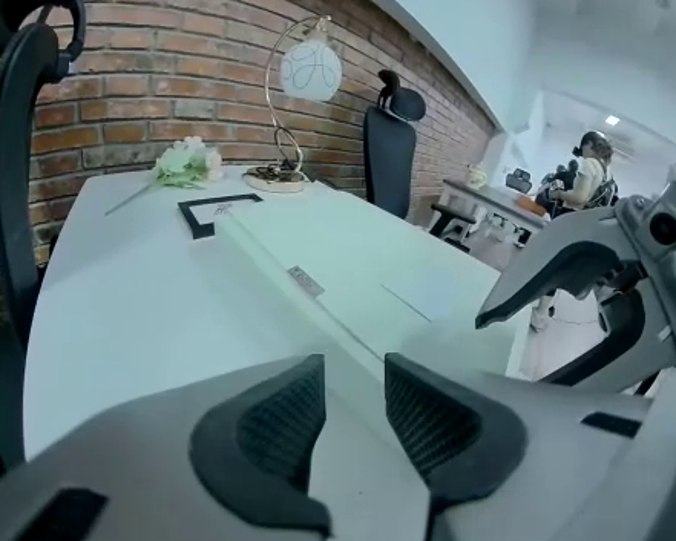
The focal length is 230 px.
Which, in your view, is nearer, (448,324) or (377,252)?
(448,324)

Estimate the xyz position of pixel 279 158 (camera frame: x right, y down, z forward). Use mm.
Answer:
(-210, -392, 751)

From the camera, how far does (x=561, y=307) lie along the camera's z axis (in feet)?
5.883

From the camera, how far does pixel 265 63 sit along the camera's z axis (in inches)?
20.52

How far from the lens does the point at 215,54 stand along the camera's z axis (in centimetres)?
42.6

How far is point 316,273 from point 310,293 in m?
0.023

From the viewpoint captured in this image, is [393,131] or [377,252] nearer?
[377,252]

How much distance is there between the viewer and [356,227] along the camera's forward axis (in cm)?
28.8

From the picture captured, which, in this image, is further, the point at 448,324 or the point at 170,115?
the point at 170,115

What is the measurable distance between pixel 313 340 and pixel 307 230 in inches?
5.02

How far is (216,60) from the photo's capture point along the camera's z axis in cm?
44.0

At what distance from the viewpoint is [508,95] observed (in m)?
1.511

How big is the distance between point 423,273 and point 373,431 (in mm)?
153

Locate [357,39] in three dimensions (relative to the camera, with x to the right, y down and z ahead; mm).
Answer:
(63, -864, 622)

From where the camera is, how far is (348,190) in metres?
1.082

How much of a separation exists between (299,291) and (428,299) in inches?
4.36

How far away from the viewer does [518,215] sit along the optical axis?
3.843ft

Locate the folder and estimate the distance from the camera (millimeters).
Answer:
(368, 265), 221 millimeters
